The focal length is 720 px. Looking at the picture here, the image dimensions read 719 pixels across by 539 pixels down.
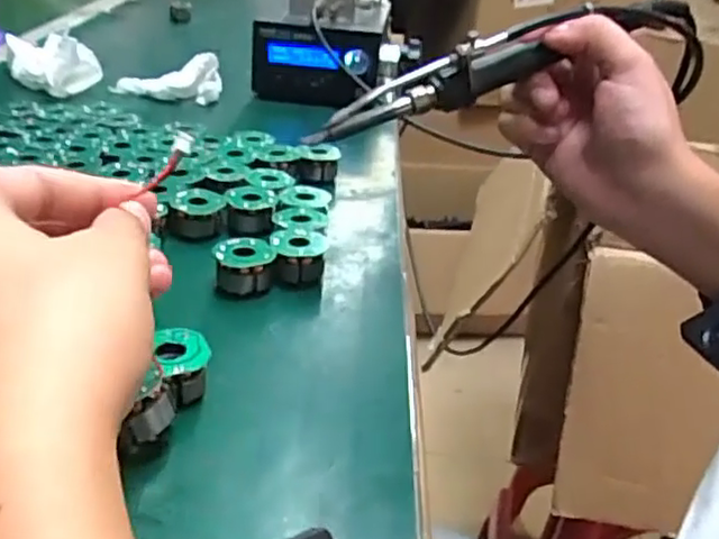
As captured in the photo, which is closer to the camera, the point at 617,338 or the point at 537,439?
the point at 617,338

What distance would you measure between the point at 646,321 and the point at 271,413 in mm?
337

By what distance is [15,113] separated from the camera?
0.531 metres

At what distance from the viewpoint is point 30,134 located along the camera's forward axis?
1.625 ft

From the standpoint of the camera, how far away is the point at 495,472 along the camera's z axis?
4.646 ft

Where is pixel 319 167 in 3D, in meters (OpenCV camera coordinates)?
(-0.028, -0.072, 0.511)

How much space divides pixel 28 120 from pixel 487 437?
1.132m

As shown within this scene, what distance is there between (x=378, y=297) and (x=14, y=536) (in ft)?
0.926

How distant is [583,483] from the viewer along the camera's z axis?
578mm

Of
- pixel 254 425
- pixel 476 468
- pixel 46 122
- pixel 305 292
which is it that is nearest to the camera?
pixel 254 425

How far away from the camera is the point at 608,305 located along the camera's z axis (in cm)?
53.2

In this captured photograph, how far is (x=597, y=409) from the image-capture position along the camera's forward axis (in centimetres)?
56.3

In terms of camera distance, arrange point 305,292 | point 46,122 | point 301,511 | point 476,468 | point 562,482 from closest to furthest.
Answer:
point 301,511
point 305,292
point 46,122
point 562,482
point 476,468

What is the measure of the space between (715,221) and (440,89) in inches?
5.46

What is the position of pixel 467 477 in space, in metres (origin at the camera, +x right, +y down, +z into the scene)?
(0.212, 0.410, 1.435)

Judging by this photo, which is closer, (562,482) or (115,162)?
(115,162)

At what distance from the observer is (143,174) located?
45.5 centimetres

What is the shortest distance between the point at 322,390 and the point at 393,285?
9.8 cm

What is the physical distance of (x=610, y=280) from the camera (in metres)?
0.524

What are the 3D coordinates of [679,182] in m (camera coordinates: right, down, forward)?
(0.144, -0.039, 0.334)

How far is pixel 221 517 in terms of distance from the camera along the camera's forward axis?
0.807 ft

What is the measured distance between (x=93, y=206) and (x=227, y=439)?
11.3cm
